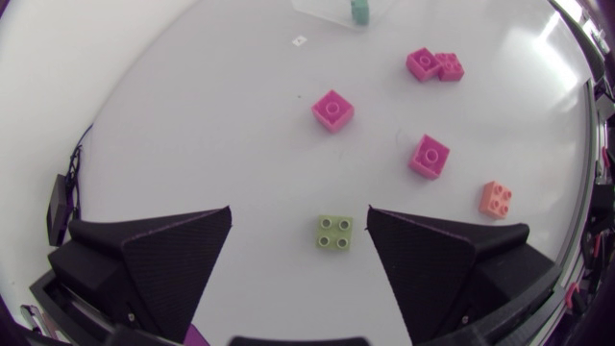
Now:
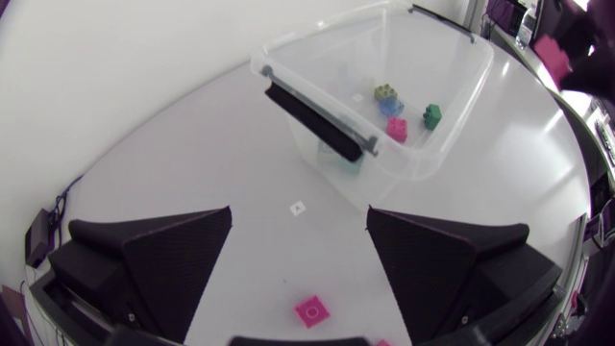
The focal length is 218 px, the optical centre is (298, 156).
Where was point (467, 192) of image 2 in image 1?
[457, 23]
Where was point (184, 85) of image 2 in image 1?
[179, 7]
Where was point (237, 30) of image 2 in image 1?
out of view
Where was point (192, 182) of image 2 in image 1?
[200, 60]
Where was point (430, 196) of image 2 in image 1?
[421, 22]
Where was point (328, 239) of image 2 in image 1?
[334, 57]
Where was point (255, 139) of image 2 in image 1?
[252, 14]
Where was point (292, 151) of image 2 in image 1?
[287, 11]
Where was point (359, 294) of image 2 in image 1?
[379, 96]
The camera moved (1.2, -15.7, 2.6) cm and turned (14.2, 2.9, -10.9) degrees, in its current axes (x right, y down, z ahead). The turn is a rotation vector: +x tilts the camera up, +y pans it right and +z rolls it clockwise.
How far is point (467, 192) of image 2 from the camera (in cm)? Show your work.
Match in image 1: (457, 23)
Lens distortion: too large to triangulate
Estimated depth: about 26.3 cm
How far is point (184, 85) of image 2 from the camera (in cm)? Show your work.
Match in image 1: (179, 7)
Lens distortion: too large to triangulate
Estimated depth: about 44.7 cm
